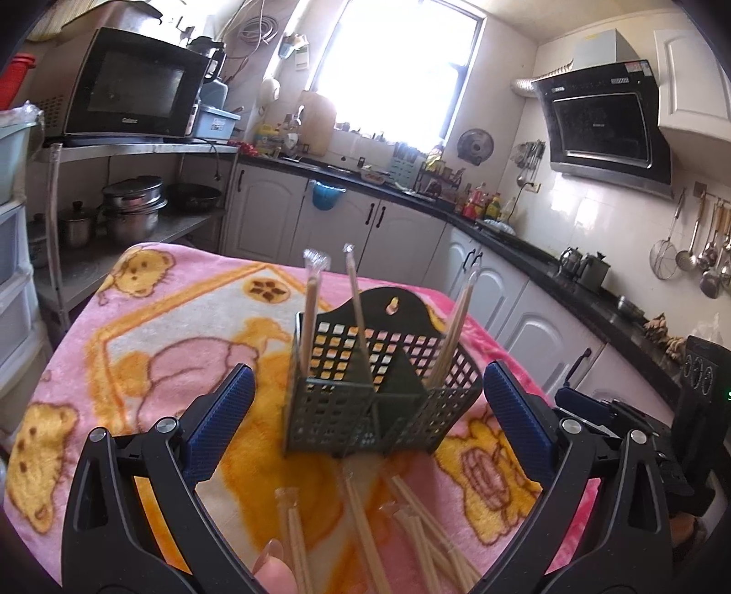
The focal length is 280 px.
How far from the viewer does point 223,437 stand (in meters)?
0.078

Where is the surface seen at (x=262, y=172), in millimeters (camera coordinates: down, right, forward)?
(-651, -564, 1381)

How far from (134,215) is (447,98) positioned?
2.252 metres

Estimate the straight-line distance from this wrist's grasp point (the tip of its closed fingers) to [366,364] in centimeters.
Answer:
12.2

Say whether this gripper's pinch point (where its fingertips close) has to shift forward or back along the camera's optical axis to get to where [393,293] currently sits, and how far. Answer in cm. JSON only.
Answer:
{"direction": "forward", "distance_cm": 13.3}

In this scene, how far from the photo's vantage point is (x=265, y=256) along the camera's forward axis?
1599 millimetres

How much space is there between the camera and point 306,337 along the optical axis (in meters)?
0.174

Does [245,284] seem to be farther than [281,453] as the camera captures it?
Yes

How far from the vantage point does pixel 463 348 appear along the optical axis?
28.4 cm

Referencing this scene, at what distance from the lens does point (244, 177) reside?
1380 millimetres

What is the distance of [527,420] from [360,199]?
59.92 inches

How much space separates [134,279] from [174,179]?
50.69 inches

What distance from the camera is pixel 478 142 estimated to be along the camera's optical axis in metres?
1.843

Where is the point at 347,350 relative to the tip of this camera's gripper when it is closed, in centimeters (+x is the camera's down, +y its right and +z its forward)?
(2.4, -1.7, 14.7)

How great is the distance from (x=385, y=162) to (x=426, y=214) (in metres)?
0.654

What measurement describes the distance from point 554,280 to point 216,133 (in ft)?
4.980

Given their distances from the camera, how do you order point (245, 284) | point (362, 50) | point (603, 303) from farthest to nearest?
point (362, 50) > point (603, 303) > point (245, 284)

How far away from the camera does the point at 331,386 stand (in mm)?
203

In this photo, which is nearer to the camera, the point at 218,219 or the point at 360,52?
the point at 218,219

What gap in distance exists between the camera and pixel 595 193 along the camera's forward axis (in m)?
1.066

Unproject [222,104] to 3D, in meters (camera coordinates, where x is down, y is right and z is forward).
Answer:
(-1.027, -0.783, 1.152)

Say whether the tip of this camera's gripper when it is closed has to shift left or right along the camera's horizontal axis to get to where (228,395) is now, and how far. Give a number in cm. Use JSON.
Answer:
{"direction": "left", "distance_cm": 4.8}

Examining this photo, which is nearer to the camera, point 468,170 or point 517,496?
point 517,496

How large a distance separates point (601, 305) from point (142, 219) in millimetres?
1515

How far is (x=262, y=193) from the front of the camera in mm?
1431

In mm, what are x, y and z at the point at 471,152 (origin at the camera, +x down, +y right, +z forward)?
(-1077, 828, 1883)

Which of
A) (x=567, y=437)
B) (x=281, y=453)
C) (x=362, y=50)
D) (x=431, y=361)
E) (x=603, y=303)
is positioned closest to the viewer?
(x=567, y=437)
